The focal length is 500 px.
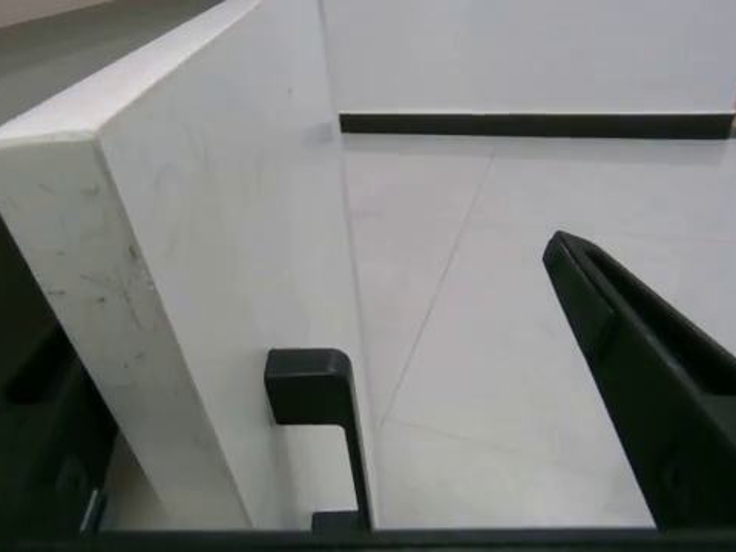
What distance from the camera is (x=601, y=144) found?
1.563 metres

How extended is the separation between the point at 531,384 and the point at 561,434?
11.4 centimetres

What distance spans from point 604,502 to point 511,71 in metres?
1.232

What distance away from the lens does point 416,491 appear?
81.7 cm

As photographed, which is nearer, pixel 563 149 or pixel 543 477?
pixel 543 477

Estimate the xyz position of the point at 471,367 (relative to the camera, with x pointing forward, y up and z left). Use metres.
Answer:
(0.994, -0.177, -0.197)

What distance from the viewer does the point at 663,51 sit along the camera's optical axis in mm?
1454

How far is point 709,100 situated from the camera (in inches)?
58.62

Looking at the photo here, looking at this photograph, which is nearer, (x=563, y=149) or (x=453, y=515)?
(x=453, y=515)

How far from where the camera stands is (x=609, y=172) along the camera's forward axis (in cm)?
144.8

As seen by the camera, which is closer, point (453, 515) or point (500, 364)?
point (453, 515)

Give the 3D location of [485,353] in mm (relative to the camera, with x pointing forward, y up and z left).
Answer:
(1009, -152, -226)

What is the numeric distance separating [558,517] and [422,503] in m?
0.200

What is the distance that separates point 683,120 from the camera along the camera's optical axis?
152.7cm

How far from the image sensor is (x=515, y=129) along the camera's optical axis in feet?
5.370

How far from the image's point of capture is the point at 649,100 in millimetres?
1528

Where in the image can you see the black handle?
[312,382]

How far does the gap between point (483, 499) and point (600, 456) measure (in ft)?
0.662
